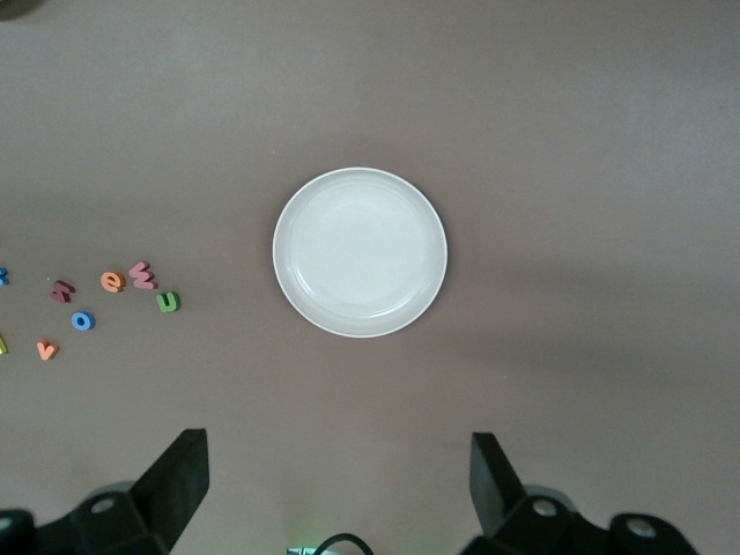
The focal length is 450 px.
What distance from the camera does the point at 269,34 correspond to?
47.3cm

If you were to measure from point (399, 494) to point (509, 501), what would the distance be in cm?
57.3

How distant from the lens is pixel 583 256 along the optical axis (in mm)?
517

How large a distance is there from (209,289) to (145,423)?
23.3 centimetres

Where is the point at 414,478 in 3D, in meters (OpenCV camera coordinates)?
(0.058, 0.276, 0.620)

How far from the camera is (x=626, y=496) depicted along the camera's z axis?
1.978ft

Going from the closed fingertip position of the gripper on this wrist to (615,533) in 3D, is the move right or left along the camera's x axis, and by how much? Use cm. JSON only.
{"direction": "right", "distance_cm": 6.3}

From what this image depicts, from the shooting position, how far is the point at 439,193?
20.03 inches

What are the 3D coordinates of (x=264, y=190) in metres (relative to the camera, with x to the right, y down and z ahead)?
(-0.127, -0.104, 0.521)

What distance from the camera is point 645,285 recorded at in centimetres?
52.1

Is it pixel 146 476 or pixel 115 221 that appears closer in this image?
pixel 146 476

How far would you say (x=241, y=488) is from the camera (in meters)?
0.648

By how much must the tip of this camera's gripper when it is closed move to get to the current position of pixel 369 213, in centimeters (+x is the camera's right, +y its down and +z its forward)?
(0.7, -13.5, 35.0)

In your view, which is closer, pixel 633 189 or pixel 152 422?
pixel 633 189

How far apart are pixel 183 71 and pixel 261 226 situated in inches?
7.42

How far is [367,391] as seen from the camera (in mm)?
586

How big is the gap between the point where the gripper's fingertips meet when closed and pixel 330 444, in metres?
0.483

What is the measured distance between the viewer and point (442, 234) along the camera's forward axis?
49.6cm

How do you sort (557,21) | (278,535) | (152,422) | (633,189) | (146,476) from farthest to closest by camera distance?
(278,535)
(152,422)
(633,189)
(557,21)
(146,476)

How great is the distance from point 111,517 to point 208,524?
2.234ft

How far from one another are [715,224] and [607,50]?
0.229 metres

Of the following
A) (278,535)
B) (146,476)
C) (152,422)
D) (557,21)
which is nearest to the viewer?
(146,476)

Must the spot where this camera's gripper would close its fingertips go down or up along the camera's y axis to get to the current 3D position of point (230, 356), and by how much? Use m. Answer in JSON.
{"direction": "down", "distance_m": 0.042}

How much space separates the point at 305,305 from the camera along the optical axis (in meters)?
0.540

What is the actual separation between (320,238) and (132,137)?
24.7cm

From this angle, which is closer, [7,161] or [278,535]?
[7,161]

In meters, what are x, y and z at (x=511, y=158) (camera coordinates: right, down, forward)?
(0.153, -0.133, 0.493)
